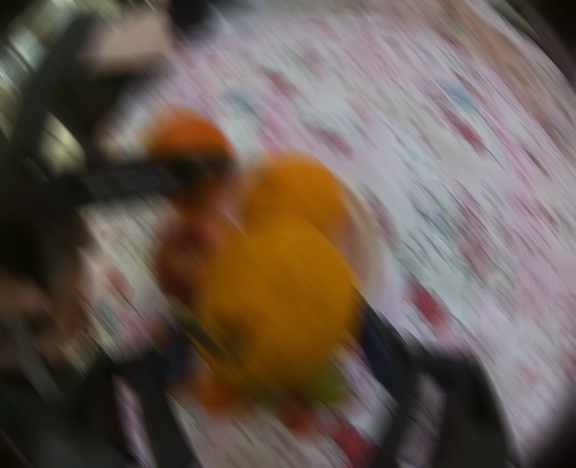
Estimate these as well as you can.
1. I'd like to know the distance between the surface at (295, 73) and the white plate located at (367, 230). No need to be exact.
Around 28 cm
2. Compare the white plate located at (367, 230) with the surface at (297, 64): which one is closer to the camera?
The white plate located at (367, 230)
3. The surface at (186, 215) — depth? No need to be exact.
Around 15 cm
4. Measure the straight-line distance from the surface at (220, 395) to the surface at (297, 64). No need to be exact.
Around 44 cm
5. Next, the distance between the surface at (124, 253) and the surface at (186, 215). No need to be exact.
Around 16 cm
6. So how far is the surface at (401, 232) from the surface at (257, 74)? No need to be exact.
Around 33 cm
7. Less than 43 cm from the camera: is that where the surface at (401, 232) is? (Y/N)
Y
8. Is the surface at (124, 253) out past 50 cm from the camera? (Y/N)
N
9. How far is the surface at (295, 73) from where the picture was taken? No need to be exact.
Around 28 cm
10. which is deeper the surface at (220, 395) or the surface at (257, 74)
The surface at (257, 74)
